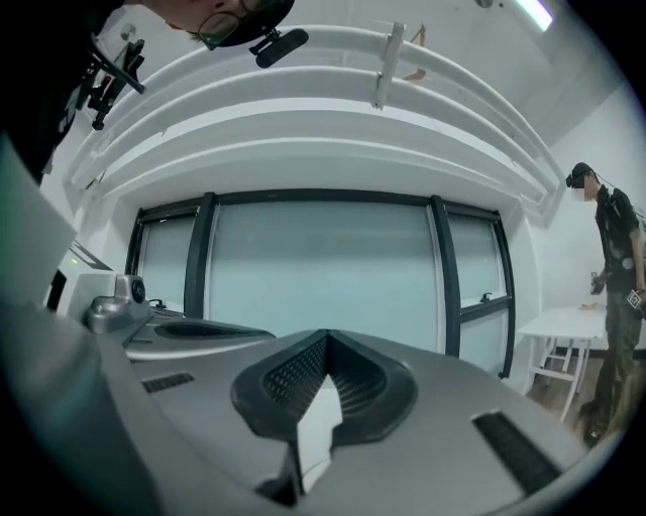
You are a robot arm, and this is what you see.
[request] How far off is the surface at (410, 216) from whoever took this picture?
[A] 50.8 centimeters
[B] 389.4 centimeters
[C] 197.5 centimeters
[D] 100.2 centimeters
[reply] [D]
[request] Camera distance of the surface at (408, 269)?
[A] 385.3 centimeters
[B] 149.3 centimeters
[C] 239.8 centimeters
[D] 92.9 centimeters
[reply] [D]
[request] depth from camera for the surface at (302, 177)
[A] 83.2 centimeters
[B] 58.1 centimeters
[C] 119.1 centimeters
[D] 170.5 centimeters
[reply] [A]
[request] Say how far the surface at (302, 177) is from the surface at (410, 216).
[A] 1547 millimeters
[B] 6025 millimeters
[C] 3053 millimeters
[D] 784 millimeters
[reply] [D]
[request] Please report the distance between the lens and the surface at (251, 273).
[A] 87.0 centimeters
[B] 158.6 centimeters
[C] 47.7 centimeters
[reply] [A]
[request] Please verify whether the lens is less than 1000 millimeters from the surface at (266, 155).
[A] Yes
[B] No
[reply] [A]
